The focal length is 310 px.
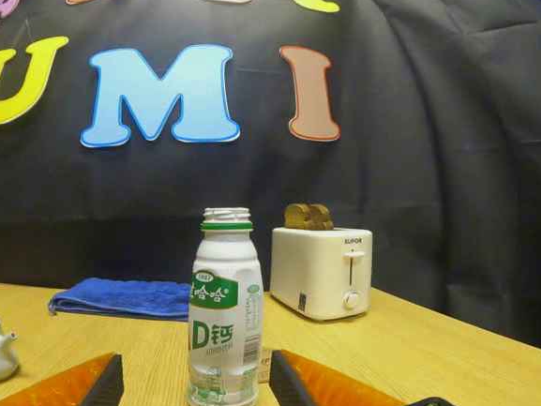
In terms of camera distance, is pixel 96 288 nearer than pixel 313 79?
Yes

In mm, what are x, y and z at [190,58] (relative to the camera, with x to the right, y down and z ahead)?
(-167, -404, 629)

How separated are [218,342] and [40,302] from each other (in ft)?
1.572

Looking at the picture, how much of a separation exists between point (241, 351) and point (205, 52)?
0.721 m

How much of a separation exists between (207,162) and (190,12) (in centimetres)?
50.9

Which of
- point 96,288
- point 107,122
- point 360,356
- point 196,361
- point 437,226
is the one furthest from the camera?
point 437,226

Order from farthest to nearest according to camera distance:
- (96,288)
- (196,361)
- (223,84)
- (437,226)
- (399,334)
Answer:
(437,226) > (223,84) > (96,288) > (399,334) > (196,361)

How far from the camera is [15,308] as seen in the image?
0.360m

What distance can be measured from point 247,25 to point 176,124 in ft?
1.322

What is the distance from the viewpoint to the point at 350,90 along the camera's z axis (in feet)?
2.476

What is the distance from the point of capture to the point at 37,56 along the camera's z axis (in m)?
0.506

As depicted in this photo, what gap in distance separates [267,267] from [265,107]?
422 millimetres

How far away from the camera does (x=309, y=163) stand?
0.705 m

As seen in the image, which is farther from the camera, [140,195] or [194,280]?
[140,195]

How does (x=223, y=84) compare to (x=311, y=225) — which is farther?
(x=223, y=84)

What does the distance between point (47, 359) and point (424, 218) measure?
34.49 inches

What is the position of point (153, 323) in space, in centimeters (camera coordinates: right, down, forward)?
(-18.4, 22.4, 42.2)

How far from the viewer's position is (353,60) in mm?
768

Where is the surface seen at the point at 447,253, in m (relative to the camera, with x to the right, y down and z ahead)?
(0.514, 0.140, 0.725)

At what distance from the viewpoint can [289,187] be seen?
68.7 centimetres

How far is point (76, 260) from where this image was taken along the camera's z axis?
55.2 centimetres

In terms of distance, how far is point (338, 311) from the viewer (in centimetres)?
46.4

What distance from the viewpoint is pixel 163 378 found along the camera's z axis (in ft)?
0.827
